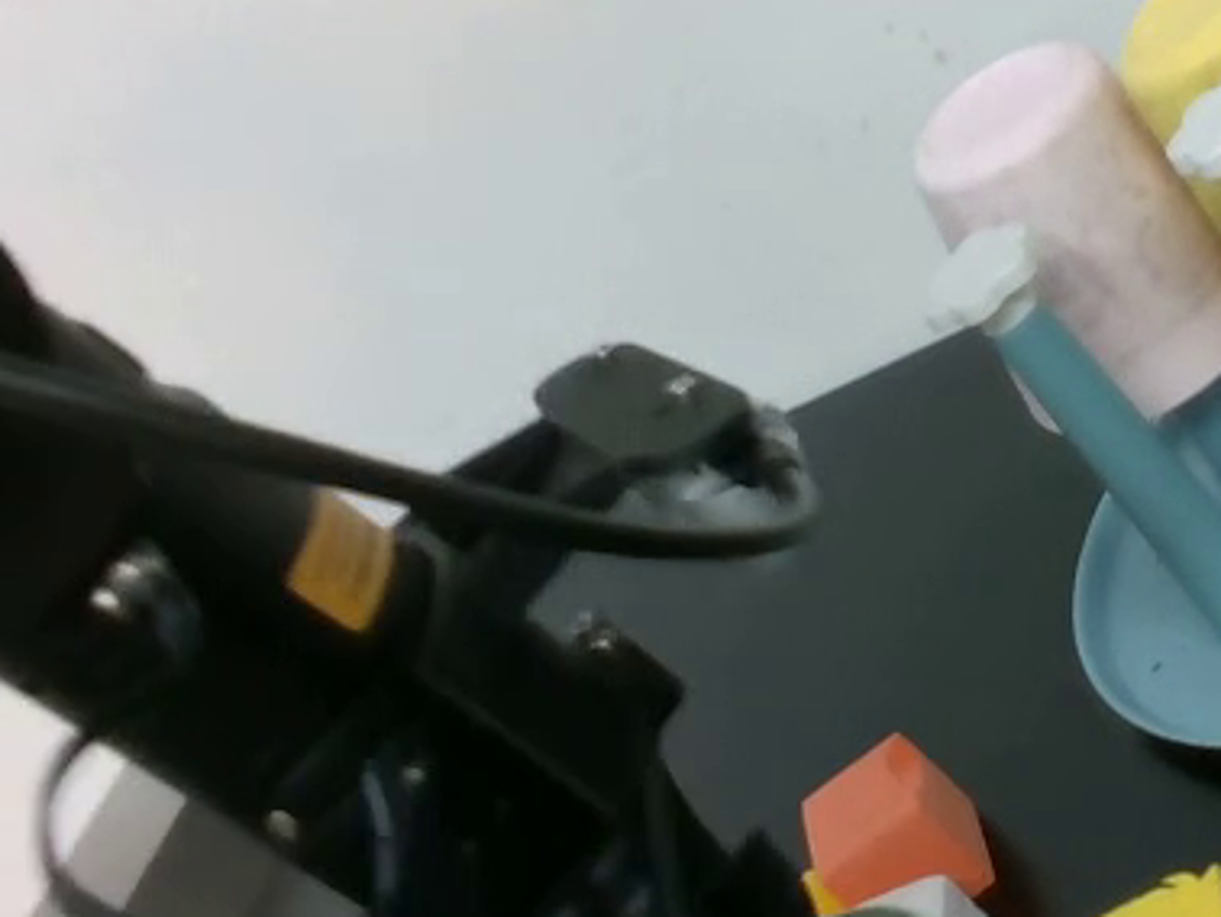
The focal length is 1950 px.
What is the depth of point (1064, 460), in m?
0.630
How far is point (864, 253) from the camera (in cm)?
75.9
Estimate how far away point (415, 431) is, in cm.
89.6
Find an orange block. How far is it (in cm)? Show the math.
Pixel: (899, 821)
Edge pixels: (806, 831), (973, 810)
Size in pixels = sqrt((973 - 806)**2 + (831 - 810)**2) = 168 px
True size ~ 4.5 cm
Depth = focal length * true size / size in pixels = 1950 * 4.5 / 168 = 52.2 cm
